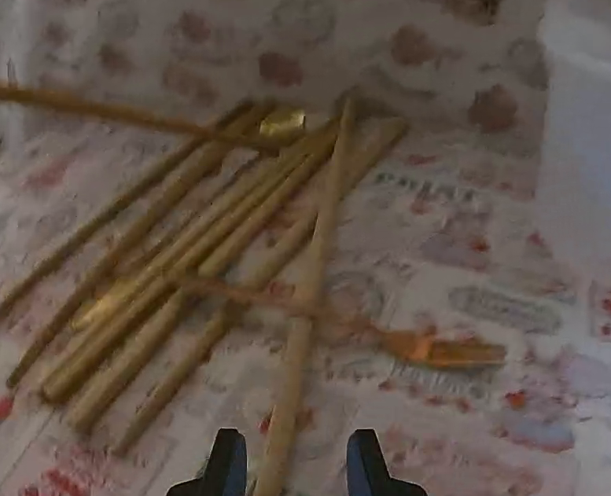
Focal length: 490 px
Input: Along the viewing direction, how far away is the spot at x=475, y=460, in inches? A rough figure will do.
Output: Approximately 5 inches.
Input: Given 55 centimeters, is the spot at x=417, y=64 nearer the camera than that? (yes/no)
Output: Yes.
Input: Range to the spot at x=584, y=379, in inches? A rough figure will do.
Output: Approximately 6 inches.
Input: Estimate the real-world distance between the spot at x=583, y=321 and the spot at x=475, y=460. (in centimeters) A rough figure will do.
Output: Approximately 8 centimeters.
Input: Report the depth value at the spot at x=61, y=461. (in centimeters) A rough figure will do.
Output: Approximately 14 centimeters.
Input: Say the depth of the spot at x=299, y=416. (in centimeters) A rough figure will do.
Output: Approximately 15 centimeters.
